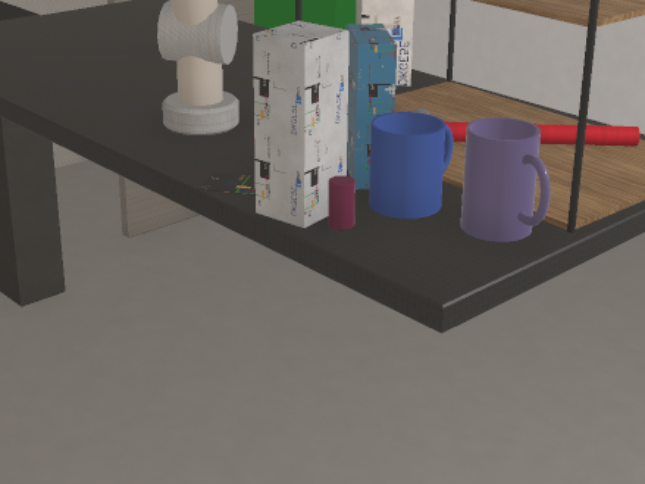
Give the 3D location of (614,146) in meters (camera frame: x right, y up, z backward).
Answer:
(0.368, 0.120, -1.372)

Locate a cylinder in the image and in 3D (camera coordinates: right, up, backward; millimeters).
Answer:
(341, 202), at (20, 41, -1133)

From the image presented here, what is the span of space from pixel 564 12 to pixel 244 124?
0.512 m

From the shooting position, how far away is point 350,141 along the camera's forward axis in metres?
1.269

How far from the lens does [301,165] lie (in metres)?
1.121

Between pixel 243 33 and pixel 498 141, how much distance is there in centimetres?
93.1

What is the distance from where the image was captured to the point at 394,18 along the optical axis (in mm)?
1585

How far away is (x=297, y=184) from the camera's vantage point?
1.133m

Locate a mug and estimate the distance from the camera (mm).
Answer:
(503, 180), 1095 mm

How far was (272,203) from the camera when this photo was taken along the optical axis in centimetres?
116.5

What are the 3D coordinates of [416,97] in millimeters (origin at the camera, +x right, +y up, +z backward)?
(134, 206, -1551)

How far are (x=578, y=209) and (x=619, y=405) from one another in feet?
4.719

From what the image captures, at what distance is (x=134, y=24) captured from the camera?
1964mm

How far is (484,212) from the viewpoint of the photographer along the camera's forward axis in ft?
3.659

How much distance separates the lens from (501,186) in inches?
43.22
